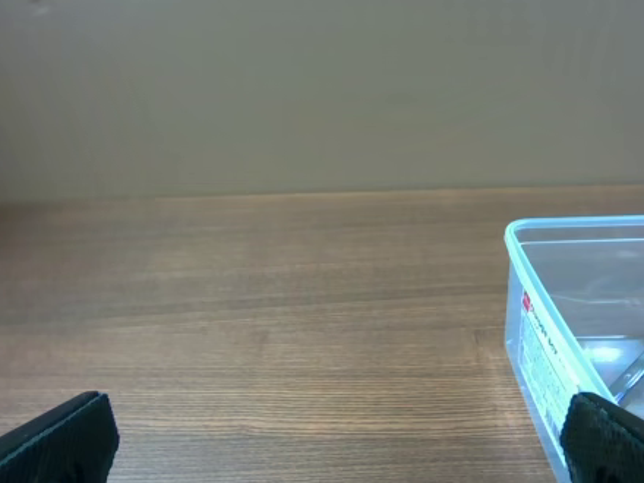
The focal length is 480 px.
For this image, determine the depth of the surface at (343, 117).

58.8 centimeters.

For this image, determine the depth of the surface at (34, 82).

59.7 centimeters.

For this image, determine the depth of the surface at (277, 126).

60.0 centimeters.

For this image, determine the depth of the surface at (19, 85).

60.1 centimeters.

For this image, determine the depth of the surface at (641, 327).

34.6 centimeters.

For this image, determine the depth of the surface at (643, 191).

56.7 centimeters.

